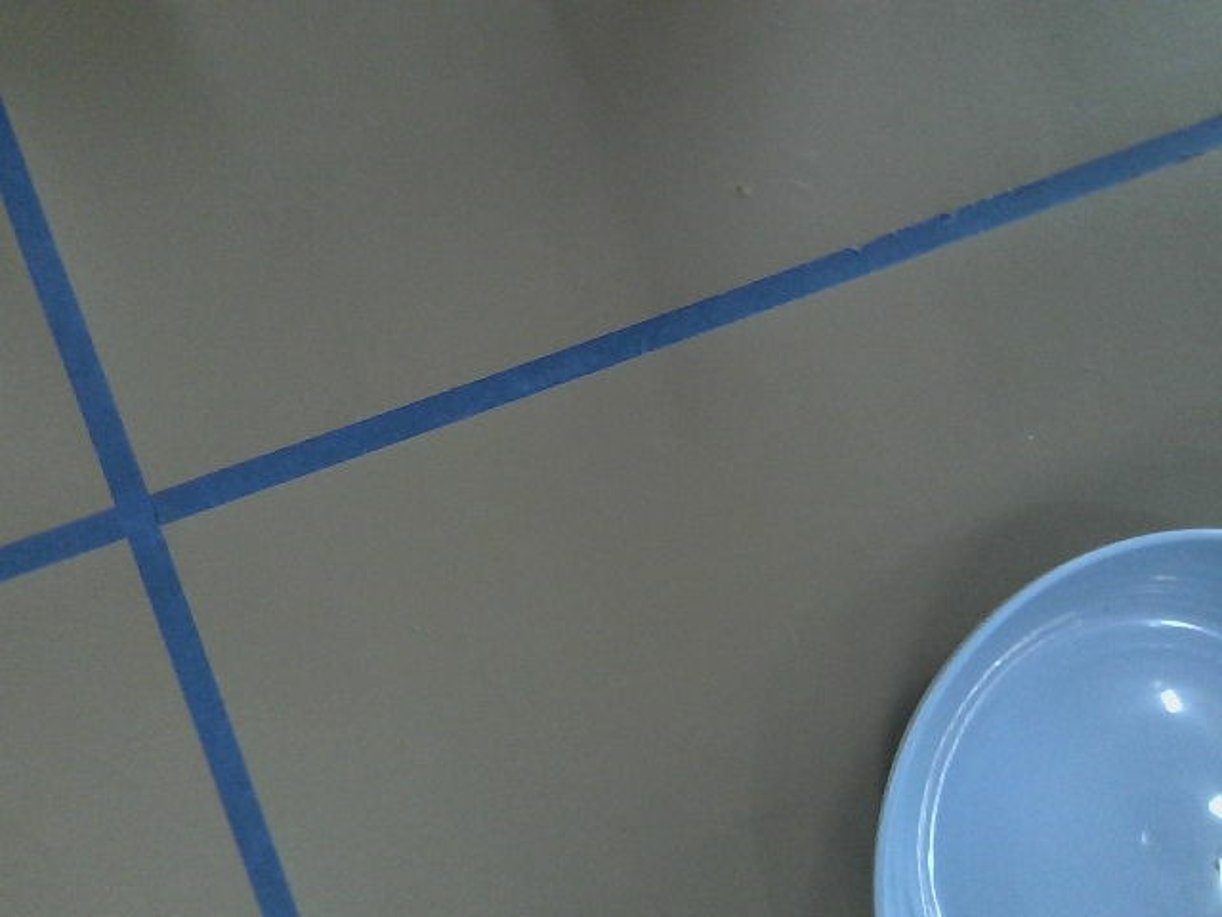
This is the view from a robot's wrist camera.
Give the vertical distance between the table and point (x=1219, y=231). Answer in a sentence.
Measured up from the table, point (x=1219, y=231) is at 0 mm.

